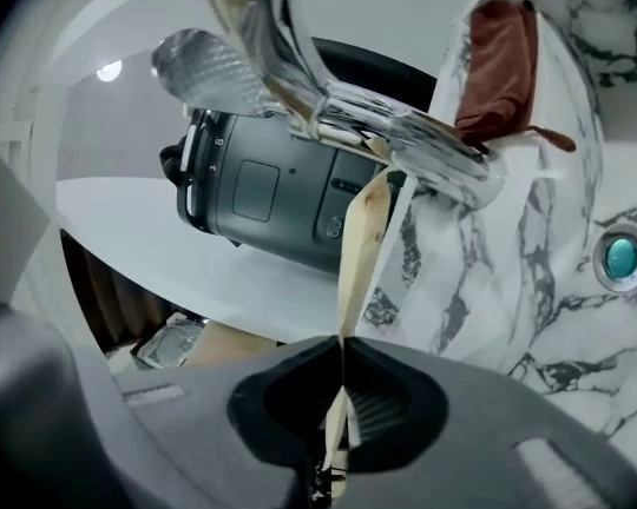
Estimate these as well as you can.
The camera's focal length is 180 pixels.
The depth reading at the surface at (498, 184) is 8.0 centimeters.
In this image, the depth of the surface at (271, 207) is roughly 49.6 centimeters.
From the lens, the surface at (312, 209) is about 48.3 centimeters away.
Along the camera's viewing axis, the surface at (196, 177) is 47.1 centimeters out.
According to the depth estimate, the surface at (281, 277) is 75.6 centimeters from the camera.
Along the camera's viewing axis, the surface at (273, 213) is 50.1 centimeters out.
